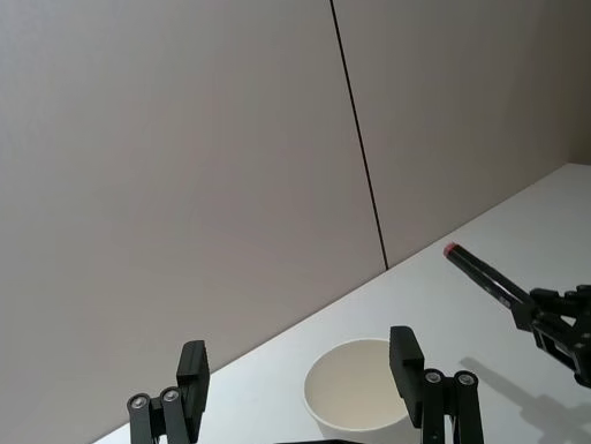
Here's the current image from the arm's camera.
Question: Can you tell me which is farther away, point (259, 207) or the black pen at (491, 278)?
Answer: Point (259, 207).

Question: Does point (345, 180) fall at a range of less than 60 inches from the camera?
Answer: Yes.

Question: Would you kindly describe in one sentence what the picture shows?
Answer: A white cup stands on a white surface near the black fingers of a gripper, while another black gripper at the right holds a black pen-like object with a red end.

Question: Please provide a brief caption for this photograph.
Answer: Robot grippers with cup and pen

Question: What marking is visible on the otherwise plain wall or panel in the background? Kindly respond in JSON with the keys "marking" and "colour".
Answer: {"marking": "thin line", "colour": "black"}

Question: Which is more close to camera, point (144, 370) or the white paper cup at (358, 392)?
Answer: The white paper cup at (358, 392).

